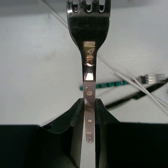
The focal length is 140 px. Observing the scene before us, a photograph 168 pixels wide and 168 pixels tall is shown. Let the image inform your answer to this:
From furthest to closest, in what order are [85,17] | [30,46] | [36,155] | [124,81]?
[124,81]
[30,46]
[85,17]
[36,155]

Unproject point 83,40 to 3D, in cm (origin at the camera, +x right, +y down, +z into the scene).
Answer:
(0.0, -3.3, 10.5)

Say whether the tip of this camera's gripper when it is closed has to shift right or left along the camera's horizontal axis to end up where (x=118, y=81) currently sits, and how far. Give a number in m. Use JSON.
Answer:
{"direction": "right", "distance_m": 0.079}

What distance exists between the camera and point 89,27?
100 millimetres

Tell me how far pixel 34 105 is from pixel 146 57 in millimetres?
300

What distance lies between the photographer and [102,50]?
1.074 ft

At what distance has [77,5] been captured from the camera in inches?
3.66

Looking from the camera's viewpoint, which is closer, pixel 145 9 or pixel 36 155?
pixel 36 155

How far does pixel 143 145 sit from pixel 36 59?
1.054ft

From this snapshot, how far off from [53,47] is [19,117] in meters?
0.182

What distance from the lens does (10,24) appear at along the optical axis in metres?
0.308

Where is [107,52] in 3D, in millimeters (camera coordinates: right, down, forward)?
(57, -77, 329)

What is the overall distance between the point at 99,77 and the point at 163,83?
17.5 centimetres

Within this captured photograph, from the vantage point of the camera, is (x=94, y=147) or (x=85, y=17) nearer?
(x=85, y=17)

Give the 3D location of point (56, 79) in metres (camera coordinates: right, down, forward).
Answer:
(-0.064, -0.011, 0.327)

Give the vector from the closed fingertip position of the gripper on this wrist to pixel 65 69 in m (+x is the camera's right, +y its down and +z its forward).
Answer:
(-0.048, -0.054, 0.177)

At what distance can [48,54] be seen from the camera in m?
0.320

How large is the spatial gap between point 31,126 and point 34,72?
0.305 metres

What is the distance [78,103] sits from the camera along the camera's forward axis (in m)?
0.124

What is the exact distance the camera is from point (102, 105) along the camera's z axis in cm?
11.9

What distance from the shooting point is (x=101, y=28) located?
0.100 meters

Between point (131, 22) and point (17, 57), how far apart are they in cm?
27.7

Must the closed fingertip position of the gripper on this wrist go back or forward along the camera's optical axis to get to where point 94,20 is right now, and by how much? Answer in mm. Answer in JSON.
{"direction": "back", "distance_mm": 52}

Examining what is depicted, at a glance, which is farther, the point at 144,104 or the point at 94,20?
the point at 144,104

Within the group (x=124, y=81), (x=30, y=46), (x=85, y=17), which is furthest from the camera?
(x=124, y=81)

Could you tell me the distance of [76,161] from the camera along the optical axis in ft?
0.300

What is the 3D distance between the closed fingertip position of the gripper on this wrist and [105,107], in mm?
202
